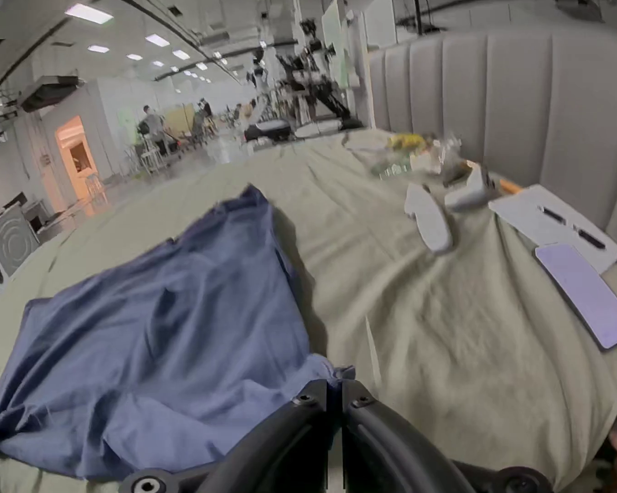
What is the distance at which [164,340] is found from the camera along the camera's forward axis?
0.235 m

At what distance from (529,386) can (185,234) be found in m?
0.490

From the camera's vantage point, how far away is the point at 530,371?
139 millimetres

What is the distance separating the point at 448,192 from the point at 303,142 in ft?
2.327

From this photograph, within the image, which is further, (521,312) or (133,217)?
(133,217)

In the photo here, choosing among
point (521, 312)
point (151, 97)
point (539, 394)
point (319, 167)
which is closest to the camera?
point (539, 394)

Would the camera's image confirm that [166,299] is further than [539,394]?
Yes

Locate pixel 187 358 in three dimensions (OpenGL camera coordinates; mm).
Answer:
(-116, -101, -213)

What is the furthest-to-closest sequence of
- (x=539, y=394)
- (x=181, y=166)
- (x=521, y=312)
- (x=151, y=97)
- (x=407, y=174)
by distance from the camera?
(x=151, y=97), (x=181, y=166), (x=407, y=174), (x=521, y=312), (x=539, y=394)

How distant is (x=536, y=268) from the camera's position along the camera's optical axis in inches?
8.81

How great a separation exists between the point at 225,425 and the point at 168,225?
487 mm

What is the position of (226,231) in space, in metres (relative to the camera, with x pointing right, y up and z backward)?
(-0.130, 0.025, -0.401)

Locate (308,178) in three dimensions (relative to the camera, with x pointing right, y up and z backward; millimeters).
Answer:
(-3, 157, -584)

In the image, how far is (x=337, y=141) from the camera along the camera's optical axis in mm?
893

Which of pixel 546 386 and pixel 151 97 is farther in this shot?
pixel 151 97

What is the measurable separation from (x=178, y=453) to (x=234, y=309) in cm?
14.5

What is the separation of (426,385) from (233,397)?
5.86 inches

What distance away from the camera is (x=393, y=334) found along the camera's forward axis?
0.208m

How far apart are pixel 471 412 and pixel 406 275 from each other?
0.160 m

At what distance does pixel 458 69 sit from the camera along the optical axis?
1.481ft

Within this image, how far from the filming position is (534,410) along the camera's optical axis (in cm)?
11.3

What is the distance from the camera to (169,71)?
5.066 meters

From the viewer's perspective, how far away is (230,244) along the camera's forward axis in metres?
0.366
